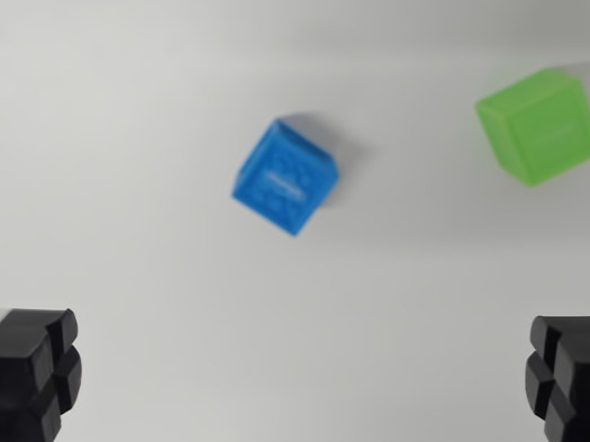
- What's the grasp width for the blue cube near (288,176), in inches?
= 2.3
- Estimate depth: the green cube near (539,126). I need it in inches.
= 14.6
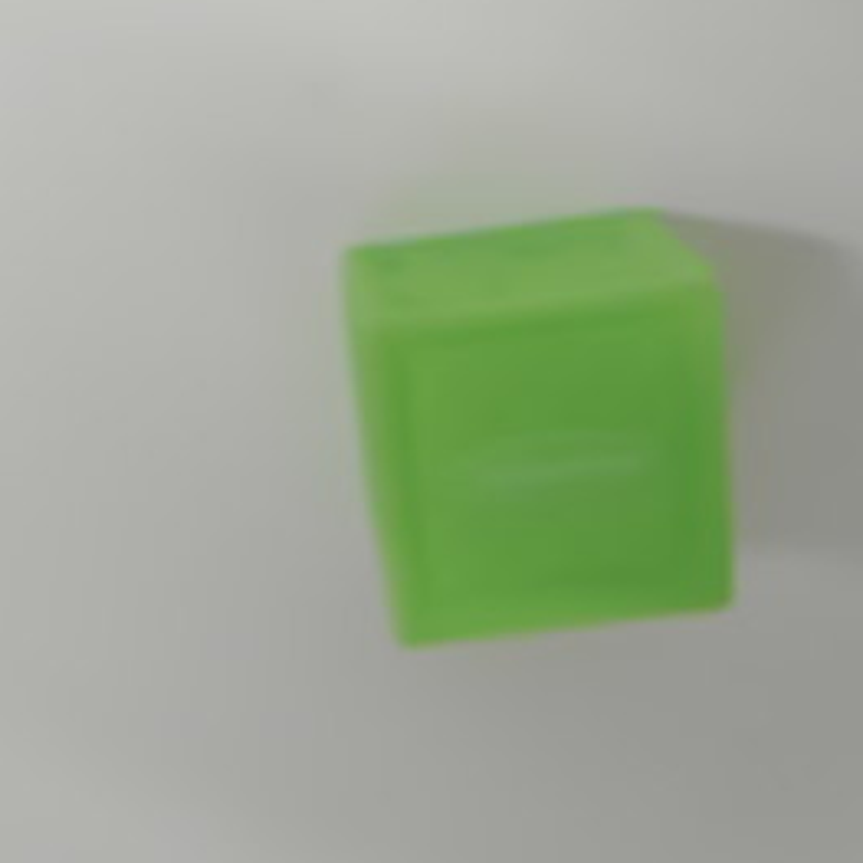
- Estimate depth: the green cube near (539,365). I need it in inches.
= 9.8
